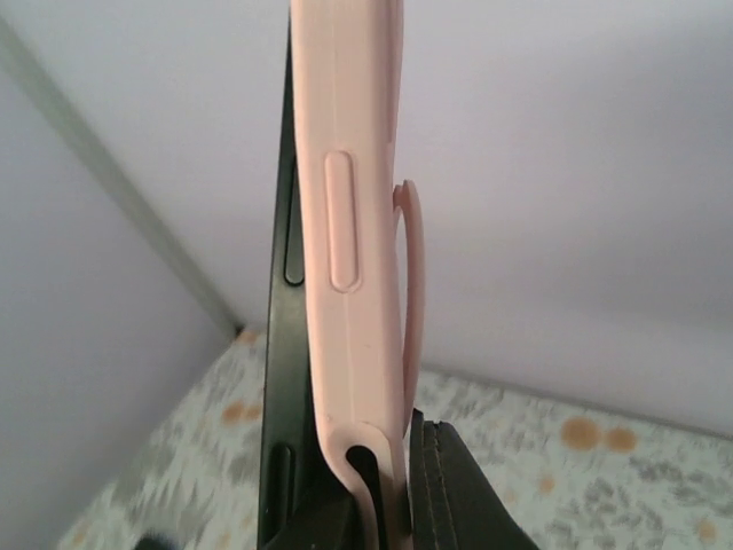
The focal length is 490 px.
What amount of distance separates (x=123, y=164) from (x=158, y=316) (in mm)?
256

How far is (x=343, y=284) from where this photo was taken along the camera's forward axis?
2.53 inches

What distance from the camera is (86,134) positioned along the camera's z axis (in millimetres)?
716

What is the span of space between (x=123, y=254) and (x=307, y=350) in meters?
0.809

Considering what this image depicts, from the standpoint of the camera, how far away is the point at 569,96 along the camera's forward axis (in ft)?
1.041

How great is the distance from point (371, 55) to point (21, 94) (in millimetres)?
789

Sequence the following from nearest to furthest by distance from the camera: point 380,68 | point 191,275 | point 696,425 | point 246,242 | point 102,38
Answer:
point 380,68
point 696,425
point 102,38
point 246,242
point 191,275

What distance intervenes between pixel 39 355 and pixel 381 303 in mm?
808

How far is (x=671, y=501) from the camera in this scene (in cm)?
43.4

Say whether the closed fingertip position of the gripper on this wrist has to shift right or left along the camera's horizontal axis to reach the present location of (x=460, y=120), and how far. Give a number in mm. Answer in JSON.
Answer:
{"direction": "right", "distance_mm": 67}

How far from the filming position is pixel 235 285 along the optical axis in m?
0.836

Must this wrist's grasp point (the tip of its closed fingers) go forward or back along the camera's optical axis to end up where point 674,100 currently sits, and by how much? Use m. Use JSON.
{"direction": "forward", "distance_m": 0.190}

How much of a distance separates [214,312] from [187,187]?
29.9 cm

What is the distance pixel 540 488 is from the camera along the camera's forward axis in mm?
491

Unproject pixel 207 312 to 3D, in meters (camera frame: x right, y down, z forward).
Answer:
(-0.290, 0.068, 0.915)

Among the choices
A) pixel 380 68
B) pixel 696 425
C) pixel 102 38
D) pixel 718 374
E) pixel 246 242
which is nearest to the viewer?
pixel 380 68

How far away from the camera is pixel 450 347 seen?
612mm

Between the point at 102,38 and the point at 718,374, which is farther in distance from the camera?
the point at 102,38

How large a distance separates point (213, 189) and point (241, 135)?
0.134 metres

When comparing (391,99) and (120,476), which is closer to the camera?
(391,99)

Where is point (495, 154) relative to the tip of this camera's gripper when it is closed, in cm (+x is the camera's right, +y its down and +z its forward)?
(9.4, -12.9, 28.4)

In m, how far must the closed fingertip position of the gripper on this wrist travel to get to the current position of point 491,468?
0.486

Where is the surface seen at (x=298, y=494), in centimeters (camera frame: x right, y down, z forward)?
(-1.0, 3.4, 7.6)

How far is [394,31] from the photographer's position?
6.3 centimetres

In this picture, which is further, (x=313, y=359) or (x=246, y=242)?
(x=246, y=242)

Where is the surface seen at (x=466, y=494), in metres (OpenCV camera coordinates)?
(0.013, 0.029, 0.064)

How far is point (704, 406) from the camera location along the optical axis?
0.445 metres
